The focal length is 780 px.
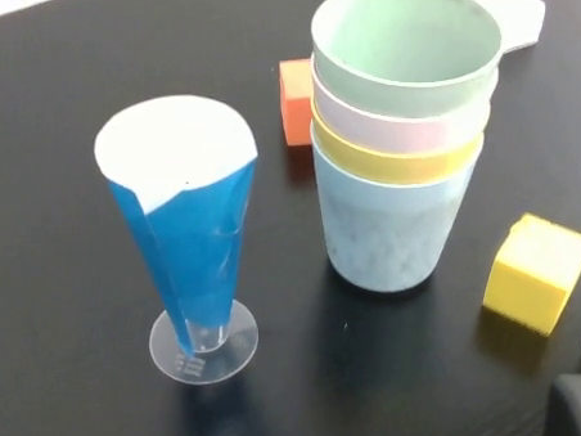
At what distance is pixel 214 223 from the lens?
288 millimetres

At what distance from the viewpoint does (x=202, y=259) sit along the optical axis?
0.30 metres

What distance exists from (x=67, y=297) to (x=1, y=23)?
0.28m

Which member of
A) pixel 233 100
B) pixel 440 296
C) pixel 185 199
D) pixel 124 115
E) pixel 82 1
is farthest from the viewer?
pixel 82 1

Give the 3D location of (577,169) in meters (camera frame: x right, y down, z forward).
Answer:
(0.171, -0.029, 0.464)

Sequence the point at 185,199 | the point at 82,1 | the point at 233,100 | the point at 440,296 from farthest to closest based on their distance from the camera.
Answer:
the point at 82,1, the point at 233,100, the point at 440,296, the point at 185,199

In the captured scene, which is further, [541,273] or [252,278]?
[252,278]

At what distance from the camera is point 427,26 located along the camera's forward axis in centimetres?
33.7

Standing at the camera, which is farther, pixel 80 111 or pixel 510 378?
pixel 80 111

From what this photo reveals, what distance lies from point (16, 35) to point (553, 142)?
0.38 metres

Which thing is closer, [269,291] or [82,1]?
[269,291]

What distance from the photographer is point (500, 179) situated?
18.11 inches

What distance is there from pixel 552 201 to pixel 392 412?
0.562 feet

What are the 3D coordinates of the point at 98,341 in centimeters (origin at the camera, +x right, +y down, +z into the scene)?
(-9.3, 6.0, 38.0)

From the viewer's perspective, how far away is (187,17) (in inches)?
23.27

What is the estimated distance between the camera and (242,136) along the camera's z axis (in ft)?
0.95

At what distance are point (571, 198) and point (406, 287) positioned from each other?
12.4 cm

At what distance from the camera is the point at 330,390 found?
0.36m

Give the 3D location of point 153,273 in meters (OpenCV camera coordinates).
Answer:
(-0.057, 0.023, 0.326)

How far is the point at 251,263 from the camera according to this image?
41.5cm

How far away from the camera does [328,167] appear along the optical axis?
340 millimetres

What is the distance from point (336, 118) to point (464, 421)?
147 millimetres

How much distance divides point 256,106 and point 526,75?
0.609ft
